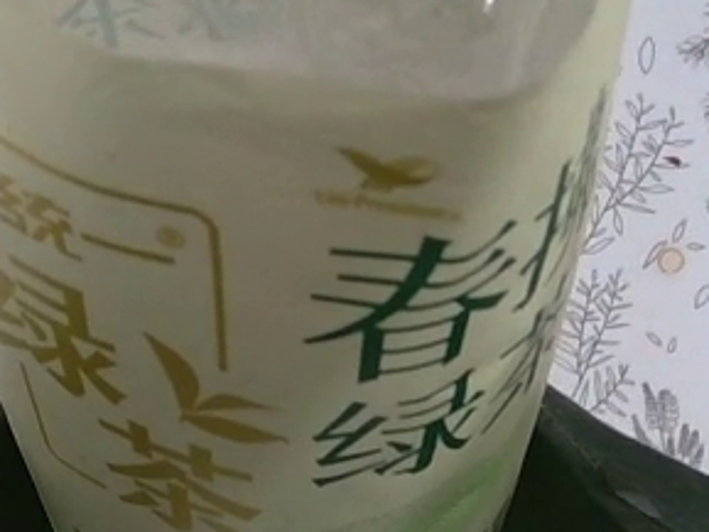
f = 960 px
Q1. How far back from the lens is the spot at pixel <202, 342>? Measure in centimetres. Round it.
A1. 8 centimetres

Q2. What's nearer the camera in this picture, the spot at pixel <639, 106> or the spot at pixel <209, 292>?
A2. The spot at pixel <209, 292>

Q3. Where along the depth axis is the spot at pixel <246, 403>, counting from the camera? Measure in centimetres. Round it.
A3. 8 centimetres

Q4. How far would I have to move to get from the spot at pixel <325, 329> to the spot at pixel <239, 270> in a straight line? Measure in centimetres. Round it.
A4. 1 centimetre

Q5. Work out how far the spot at pixel <118, 136> is from the camera's viewpoint. Measure in centimetres. Round it.
A5. 7 centimetres

Q6. What distance is the spot at pixel <239, 270> from the camera at? Measure in centimetres. Round it.
A6. 7 centimetres

Q7. How much distance separates the camera from the spot at pixel <325, 329>? Measure in centimetres. Round it.
A7. 8 centimetres

Q8. What's the length of the vector from the spot at pixel <639, 106> to the spot at pixel <246, 403>? Measure in centimetres. Round it.
A8. 26 centimetres

